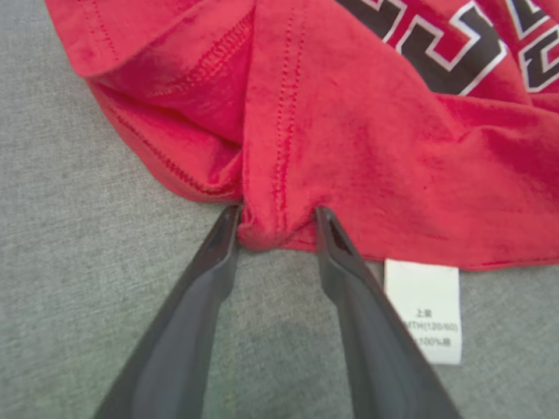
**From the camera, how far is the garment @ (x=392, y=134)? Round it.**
About 4 inches from the camera.

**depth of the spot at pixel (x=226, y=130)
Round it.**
Maybe 4 inches.

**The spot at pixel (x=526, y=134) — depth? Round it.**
Estimated at 4 inches.

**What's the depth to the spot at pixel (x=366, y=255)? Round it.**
I'd say 4 inches.

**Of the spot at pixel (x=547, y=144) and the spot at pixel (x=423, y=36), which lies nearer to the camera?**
The spot at pixel (x=547, y=144), I think.

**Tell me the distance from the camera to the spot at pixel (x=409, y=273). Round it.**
I'd say 4 inches.

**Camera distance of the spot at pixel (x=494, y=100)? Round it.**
I'd estimate 5 inches.

